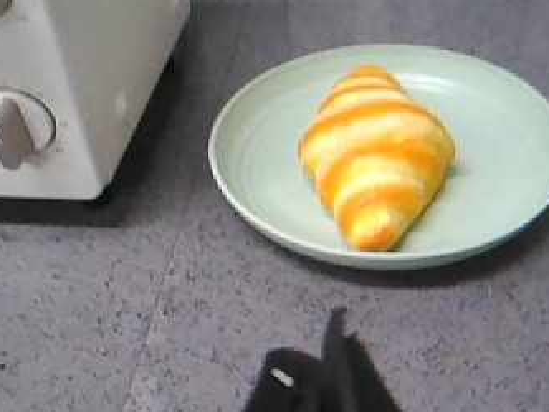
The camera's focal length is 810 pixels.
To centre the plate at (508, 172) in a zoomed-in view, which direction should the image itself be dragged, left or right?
left

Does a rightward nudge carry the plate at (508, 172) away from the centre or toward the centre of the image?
away from the centre

